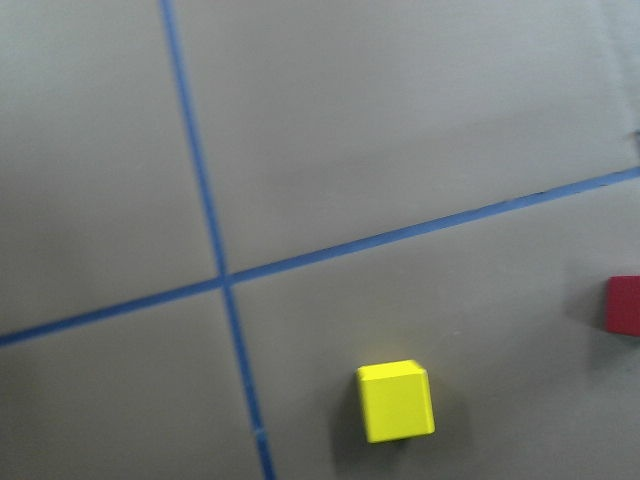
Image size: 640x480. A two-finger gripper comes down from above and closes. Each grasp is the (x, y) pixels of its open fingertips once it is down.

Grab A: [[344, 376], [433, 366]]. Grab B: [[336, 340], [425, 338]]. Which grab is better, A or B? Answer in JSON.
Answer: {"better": "A", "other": "misses"}

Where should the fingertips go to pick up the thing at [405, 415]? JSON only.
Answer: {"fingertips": [[348, 403], [435, 390]]}

